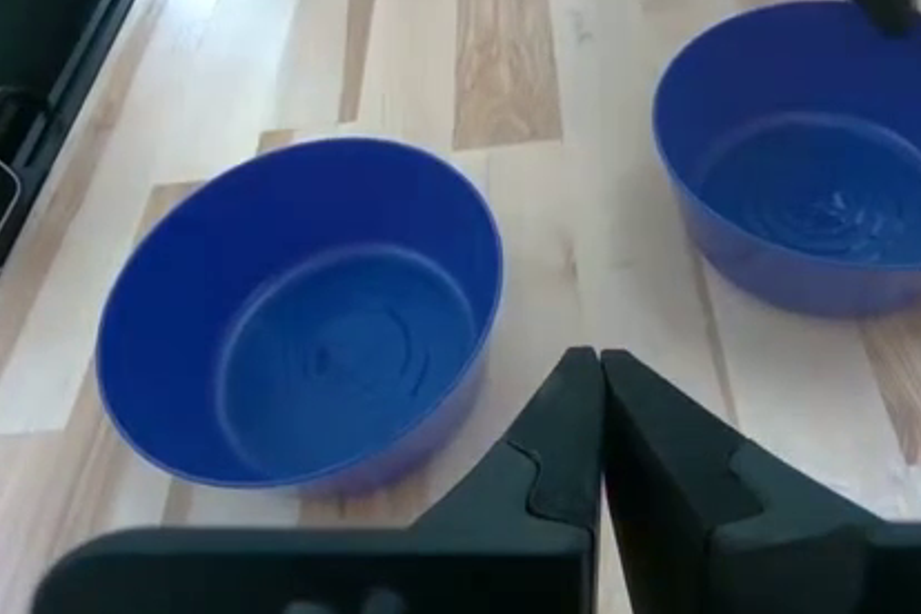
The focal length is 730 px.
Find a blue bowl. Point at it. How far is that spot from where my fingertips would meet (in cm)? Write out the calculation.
Where the fingertips would meet: at (598, 375), depth ~ 10.9 cm
Blue bowl: at (305, 296), depth ~ 26.2 cm
Ahead = object depth - fingertip depth = 26.2 - 10.9 = 15.3 cm
Right of the fingertips ~ -9.1 cm
Down from the fingertips ~ -0.2 cm
Distance = sqrt(ahead**2 + right**2 + down**2) = sqrt(15.3**2 + (-9.1)**2 + (-0.2)**2) = 17.8 cm
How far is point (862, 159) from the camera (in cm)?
27.1
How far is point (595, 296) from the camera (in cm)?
25.1
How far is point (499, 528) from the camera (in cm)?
5.7
